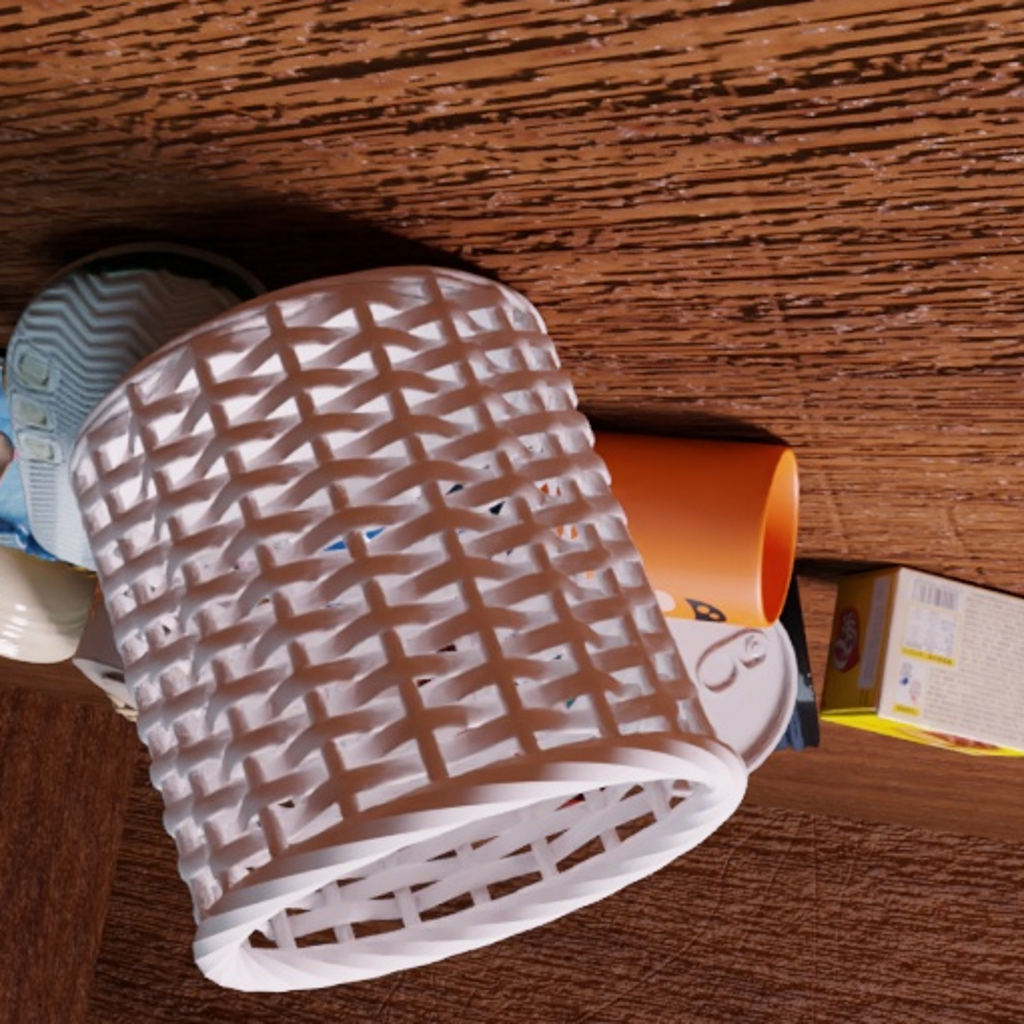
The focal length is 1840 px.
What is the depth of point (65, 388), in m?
0.719
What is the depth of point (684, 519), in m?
0.767
